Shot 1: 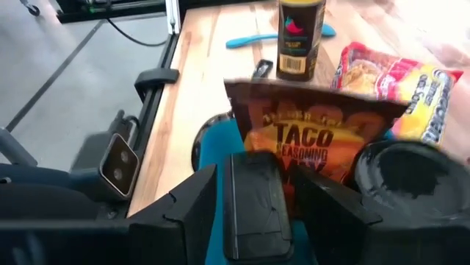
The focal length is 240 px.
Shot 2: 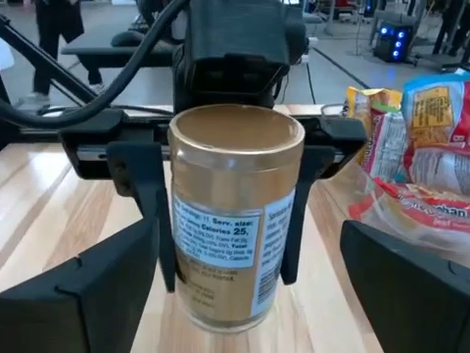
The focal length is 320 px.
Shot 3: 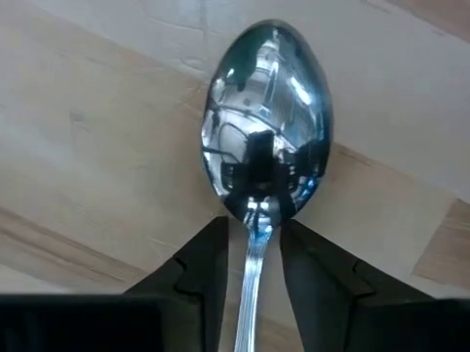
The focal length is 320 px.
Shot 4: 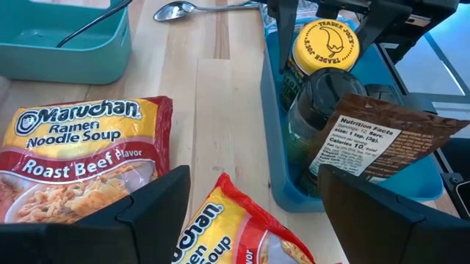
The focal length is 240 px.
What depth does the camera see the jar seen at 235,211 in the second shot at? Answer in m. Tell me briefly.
Depth: 0.13m.
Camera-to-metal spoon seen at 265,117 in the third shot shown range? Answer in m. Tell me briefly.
About 0.09m from the camera.
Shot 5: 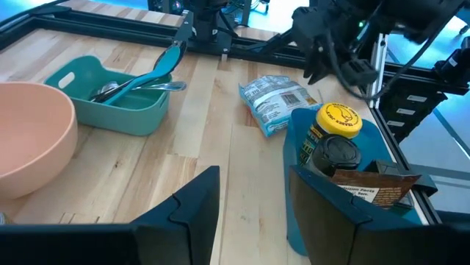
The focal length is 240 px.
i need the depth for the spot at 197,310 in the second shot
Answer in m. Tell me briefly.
About 0.17m.
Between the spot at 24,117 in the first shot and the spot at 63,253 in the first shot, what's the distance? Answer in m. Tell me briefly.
Looks like 2.20m.
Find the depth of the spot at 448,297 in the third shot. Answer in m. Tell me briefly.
Roughly 0.11m from the viewpoint.
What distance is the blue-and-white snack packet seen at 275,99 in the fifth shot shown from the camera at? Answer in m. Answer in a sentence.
I'd say 0.38m.
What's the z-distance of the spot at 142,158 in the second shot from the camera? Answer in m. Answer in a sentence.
The depth is 0.17m.
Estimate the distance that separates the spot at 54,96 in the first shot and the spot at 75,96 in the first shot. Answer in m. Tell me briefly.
Looks like 0.18m.
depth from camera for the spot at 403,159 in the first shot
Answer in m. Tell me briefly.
About 0.09m.
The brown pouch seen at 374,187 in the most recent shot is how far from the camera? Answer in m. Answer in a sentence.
It's 0.21m away.
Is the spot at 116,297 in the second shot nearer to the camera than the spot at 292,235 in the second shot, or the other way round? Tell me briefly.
The spot at 116,297 in the second shot.
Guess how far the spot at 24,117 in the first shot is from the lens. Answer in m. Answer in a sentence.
Its depth is about 1.67m.
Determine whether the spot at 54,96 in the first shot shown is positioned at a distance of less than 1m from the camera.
no
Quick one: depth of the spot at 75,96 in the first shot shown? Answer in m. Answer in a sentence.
It's 1.79m away.
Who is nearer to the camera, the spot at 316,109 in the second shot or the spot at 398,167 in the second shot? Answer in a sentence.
I'd say the spot at 398,167 in the second shot.
